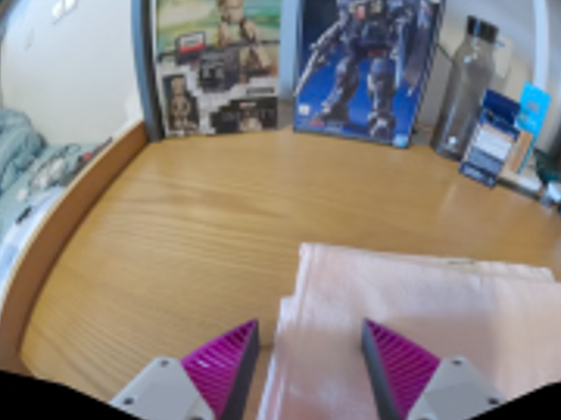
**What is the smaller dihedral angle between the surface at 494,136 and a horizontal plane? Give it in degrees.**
around 88°

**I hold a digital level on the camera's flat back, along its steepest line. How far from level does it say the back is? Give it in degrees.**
around 47°

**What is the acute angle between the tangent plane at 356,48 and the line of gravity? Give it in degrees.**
around 3°

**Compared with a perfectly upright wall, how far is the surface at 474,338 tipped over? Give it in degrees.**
around 89°

